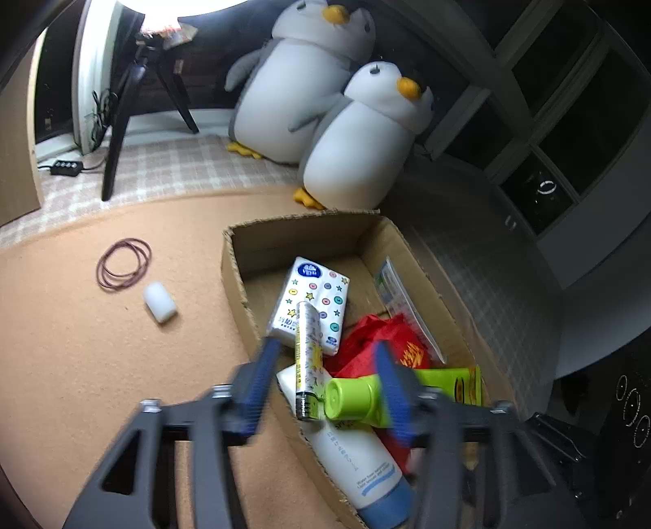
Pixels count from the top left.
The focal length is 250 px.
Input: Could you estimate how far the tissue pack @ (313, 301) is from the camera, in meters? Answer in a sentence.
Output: From the viewpoint of this photo, the tissue pack @ (313, 301) is 0.198 meters away.
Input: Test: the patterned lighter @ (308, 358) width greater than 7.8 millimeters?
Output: Yes.
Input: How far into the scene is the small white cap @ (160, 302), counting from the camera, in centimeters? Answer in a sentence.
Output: The estimated depth of the small white cap @ (160, 302) from the camera is 16.7 centimeters.
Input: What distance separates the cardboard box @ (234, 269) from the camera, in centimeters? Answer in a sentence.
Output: The z-distance from the camera to the cardboard box @ (234, 269) is 15.2 centimeters.
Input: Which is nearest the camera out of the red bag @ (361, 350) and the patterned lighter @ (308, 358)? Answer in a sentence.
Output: Depth-wise, of the red bag @ (361, 350) and the patterned lighter @ (308, 358), the nearer is the patterned lighter.
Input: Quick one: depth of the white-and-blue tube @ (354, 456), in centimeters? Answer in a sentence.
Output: From the viewpoint of this photo, the white-and-blue tube @ (354, 456) is 13.0 centimeters away.
